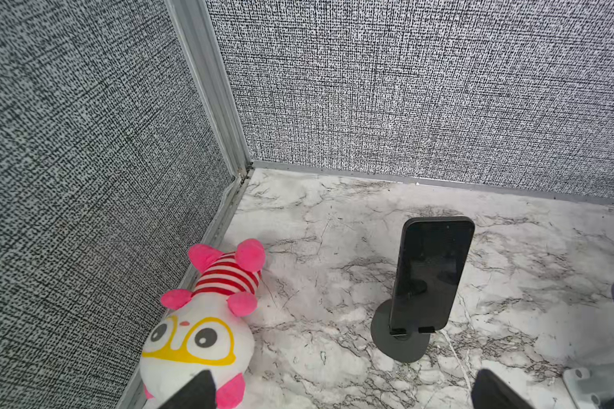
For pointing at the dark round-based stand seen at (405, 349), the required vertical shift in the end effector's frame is down.
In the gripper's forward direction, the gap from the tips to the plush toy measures 15 cm.
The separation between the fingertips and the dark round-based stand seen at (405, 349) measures 30 cm.
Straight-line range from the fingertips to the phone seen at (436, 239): 20 cm.
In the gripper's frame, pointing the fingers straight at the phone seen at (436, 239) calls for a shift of 10 cm right and 3 cm down.
